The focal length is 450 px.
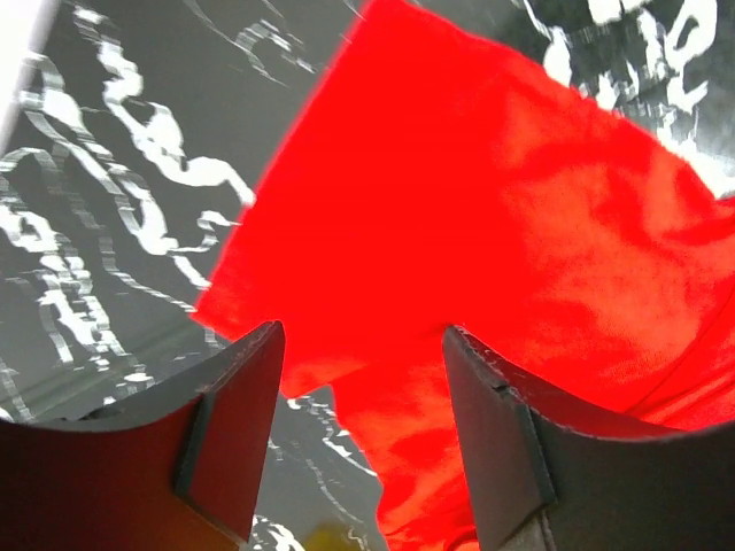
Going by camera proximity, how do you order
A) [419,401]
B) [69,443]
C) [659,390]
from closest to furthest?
1. [69,443]
2. [659,390]
3. [419,401]

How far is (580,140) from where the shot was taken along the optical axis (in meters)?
0.146

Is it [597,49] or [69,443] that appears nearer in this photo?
[69,443]

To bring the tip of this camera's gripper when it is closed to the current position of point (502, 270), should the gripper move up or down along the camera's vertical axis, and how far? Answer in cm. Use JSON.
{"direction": "up", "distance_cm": 2.3}

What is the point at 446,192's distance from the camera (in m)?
0.165

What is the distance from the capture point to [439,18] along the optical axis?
0.496 feet

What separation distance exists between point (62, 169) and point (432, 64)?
0.194 metres

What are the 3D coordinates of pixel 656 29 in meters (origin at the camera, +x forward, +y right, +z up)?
(0.133, 0.086, 0.075)

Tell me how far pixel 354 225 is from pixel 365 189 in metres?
0.015

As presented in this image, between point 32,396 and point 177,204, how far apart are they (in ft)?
0.615

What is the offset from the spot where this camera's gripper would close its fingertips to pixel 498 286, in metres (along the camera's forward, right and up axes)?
(0.018, 0.050, 0.017)

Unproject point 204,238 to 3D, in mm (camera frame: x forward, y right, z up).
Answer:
(209, -77, 19)

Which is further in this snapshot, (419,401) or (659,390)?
(419,401)

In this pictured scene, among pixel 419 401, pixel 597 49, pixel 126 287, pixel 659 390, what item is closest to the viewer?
pixel 597 49

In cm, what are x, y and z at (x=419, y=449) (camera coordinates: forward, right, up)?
(19.9, 2.2, -7.5)

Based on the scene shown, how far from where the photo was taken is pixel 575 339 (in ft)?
0.534

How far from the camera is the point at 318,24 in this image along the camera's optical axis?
6.51 inches

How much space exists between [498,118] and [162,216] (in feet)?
0.519

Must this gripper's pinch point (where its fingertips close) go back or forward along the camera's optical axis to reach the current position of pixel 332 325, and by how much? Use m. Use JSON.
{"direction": "forward", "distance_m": 0.048}

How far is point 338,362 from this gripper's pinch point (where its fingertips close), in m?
0.056

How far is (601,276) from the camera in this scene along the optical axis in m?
0.153

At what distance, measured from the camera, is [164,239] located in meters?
0.217

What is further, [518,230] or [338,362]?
[338,362]

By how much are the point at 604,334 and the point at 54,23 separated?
0.888 ft

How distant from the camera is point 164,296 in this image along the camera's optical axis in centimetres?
22.7

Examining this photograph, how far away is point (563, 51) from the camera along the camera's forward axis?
0.142 meters

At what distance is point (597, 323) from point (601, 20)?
0.099 m
